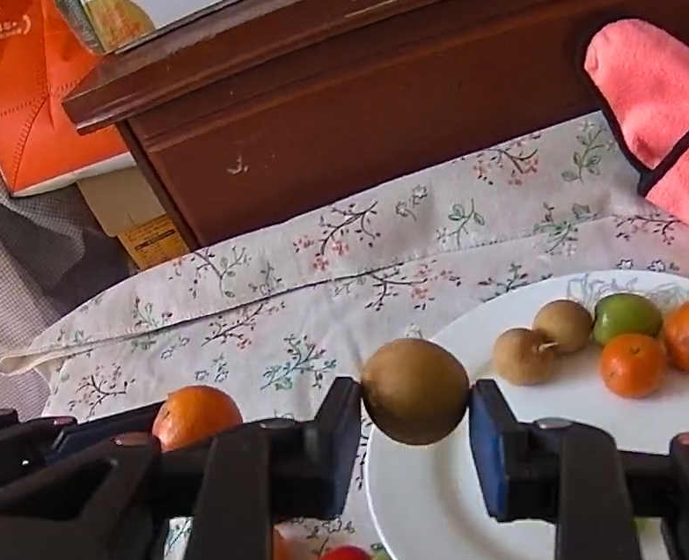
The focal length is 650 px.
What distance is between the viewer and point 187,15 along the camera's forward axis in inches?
16.84

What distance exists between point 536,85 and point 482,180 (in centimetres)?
7.3

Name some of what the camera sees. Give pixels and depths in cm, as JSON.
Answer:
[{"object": "brown round fruit", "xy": [416, 390], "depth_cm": 13.6}]

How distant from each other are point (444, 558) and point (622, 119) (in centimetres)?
28.4

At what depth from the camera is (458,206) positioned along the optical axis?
0.413m

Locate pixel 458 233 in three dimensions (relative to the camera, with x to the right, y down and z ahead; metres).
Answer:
(0.074, -0.030, 0.420)

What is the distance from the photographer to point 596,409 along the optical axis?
0.920 ft

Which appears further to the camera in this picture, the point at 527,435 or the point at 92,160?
the point at 92,160

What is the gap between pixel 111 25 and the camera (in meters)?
0.434

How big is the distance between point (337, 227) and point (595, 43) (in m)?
0.202

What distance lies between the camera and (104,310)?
0.495 m

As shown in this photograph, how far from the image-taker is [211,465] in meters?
0.085

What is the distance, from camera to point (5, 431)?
200mm

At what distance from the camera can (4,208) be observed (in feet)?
1.933

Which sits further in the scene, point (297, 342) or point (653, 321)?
point (297, 342)

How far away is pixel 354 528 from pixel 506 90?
0.926ft

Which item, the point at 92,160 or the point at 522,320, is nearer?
the point at 522,320

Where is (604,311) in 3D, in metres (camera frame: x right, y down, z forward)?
(0.122, 0.016, 0.293)
